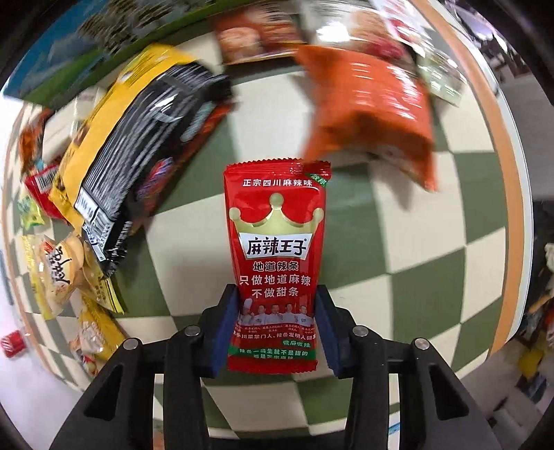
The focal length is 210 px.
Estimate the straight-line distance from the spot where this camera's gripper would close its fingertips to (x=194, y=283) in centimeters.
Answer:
6.0

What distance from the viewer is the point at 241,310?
0.113 meters

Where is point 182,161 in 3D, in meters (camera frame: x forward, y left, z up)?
(0.131, 0.063, 0.051)

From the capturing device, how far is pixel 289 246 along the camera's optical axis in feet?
0.356

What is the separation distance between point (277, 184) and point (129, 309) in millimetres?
161

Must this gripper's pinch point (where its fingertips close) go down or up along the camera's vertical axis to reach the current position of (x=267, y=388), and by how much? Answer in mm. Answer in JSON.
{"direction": "down", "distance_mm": 93}

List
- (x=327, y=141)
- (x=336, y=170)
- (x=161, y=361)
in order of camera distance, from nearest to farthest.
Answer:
(x=161, y=361)
(x=327, y=141)
(x=336, y=170)

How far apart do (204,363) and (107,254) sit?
0.340 ft

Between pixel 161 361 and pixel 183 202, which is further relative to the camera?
pixel 183 202

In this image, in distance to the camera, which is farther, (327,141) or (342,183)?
(342,183)

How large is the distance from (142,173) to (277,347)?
0.427ft

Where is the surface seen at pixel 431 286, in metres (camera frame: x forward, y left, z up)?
(0.137, -0.128, -0.042)

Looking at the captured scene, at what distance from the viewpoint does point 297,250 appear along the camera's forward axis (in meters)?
0.109

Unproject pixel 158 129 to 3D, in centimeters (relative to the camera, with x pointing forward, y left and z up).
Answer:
(10.6, 7.2, 6.5)

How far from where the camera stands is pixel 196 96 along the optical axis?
4.16 inches

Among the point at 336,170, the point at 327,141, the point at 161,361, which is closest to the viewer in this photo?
the point at 161,361

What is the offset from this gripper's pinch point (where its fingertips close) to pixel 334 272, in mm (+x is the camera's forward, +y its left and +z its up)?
(10, -39, 11)

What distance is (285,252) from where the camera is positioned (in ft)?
0.358

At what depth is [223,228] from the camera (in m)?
0.139

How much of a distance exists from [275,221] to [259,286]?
0.035 meters

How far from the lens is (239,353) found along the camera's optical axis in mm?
110

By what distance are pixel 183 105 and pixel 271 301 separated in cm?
12.9

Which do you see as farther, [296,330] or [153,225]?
[153,225]

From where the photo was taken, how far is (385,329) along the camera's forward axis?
140 mm

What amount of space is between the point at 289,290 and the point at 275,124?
10.9 centimetres

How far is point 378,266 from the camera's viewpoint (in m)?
0.137

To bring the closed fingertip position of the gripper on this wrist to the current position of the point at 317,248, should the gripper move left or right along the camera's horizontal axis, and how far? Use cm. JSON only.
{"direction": "right", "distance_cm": 2.1}
